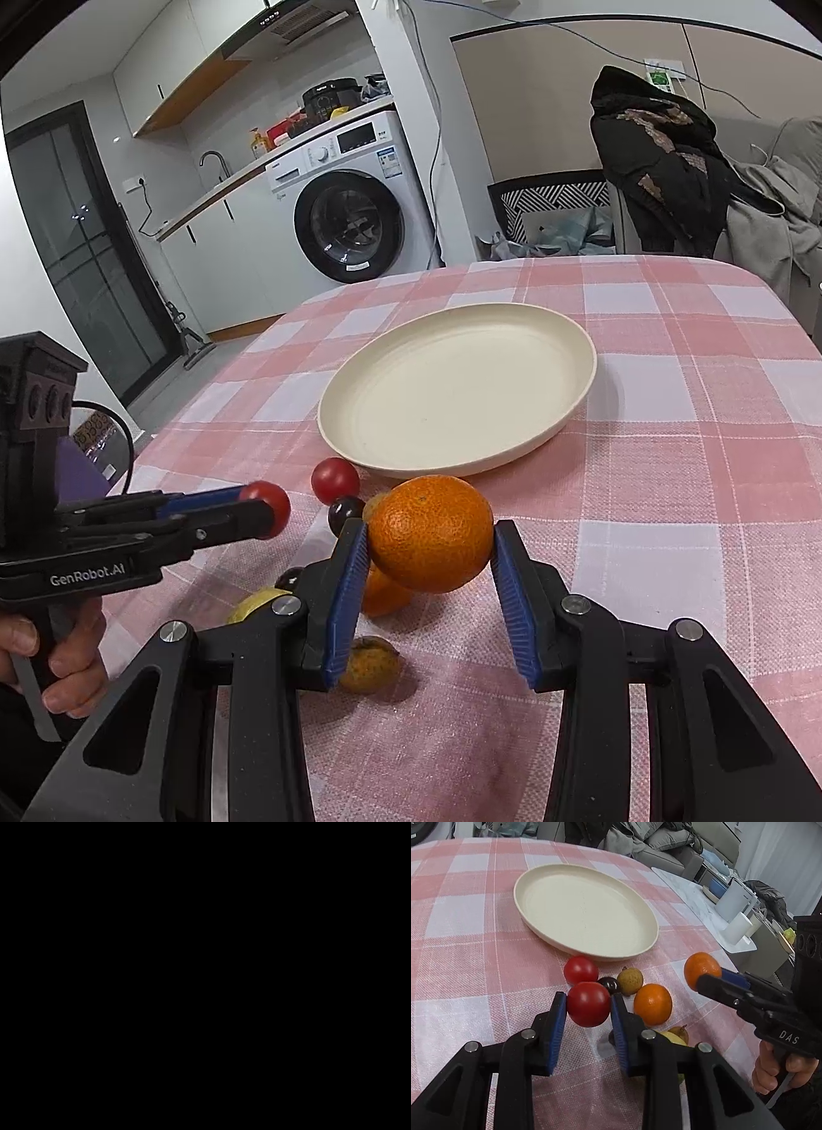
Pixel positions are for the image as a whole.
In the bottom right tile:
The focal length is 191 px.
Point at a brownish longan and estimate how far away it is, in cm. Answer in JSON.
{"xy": [630, 981], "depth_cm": 19.5}
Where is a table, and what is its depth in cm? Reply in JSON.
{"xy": [448, 928], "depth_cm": 19.0}
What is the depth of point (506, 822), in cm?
138.6
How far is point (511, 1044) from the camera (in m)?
0.067
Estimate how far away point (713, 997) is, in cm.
15.1
